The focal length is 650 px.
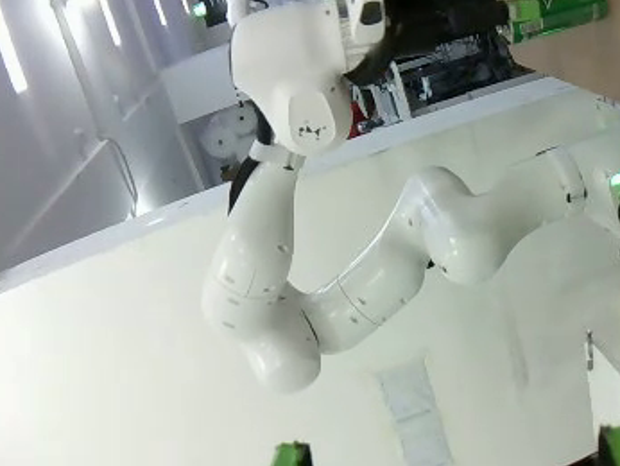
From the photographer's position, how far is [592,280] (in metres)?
2.082

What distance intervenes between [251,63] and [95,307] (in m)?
1.549

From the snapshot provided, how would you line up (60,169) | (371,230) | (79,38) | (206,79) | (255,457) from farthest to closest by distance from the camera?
(206,79), (79,38), (60,169), (255,457), (371,230)

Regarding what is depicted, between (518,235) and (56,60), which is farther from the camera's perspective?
(56,60)

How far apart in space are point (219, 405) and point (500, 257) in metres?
1.502

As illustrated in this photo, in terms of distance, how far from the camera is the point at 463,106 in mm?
2072

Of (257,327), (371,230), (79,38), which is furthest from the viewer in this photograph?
(79,38)

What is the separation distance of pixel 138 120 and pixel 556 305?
3270mm

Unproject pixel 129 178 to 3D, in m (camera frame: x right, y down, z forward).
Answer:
(-1.147, -0.346, 4.013)

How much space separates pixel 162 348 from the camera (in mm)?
2095

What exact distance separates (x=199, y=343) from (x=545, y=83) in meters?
1.418

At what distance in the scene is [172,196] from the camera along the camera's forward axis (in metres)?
4.697

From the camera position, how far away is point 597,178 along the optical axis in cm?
89.3

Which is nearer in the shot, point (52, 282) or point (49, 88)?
point (52, 282)

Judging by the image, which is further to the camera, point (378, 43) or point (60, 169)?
point (60, 169)

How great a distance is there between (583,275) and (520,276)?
23.4 cm

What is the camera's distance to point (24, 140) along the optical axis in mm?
2906

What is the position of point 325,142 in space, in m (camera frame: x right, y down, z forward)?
(0.016, -0.101, 0.721)

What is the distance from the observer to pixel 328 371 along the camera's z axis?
2159 mm

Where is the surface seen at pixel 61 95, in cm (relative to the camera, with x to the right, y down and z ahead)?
(-140.9, -76.3, 342.8)

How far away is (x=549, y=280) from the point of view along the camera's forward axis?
6.803 feet

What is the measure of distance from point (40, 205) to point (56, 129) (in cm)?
55.1

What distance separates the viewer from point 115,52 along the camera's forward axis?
428.3cm
